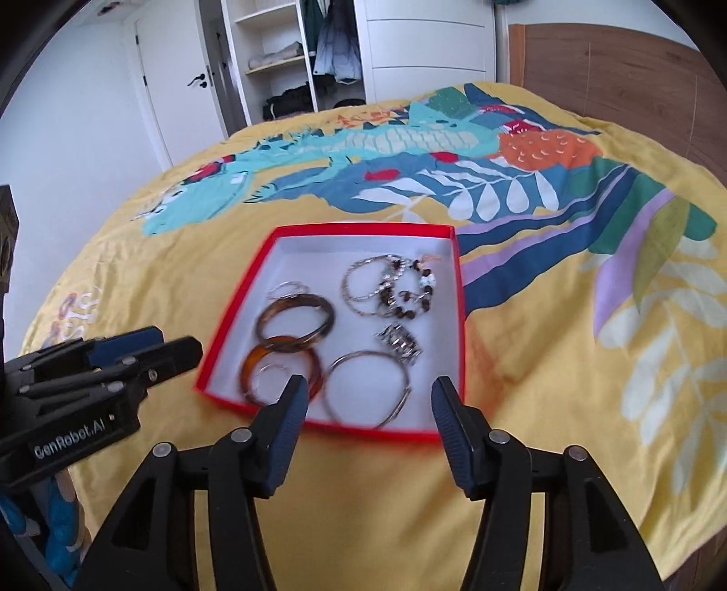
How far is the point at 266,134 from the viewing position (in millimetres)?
822

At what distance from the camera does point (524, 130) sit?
1.601 feet

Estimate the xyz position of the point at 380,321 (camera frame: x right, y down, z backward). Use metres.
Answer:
(0.009, 0.010, -0.250)

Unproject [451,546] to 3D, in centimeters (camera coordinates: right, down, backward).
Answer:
(5.2, 14.9, -12.6)

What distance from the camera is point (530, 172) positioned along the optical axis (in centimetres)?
38.4

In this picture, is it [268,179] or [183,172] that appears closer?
[268,179]

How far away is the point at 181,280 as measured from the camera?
0.332m

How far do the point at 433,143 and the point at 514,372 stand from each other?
0.544m

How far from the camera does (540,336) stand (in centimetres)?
20.3

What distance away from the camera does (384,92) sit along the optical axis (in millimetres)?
1132

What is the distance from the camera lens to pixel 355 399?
0.206 meters

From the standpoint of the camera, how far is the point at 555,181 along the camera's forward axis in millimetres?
346

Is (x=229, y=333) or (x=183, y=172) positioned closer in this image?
(x=229, y=333)

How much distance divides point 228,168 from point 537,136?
756 millimetres

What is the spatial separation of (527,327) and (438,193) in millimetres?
244

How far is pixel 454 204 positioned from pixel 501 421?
28.6 cm

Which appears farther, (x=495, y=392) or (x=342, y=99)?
(x=342, y=99)
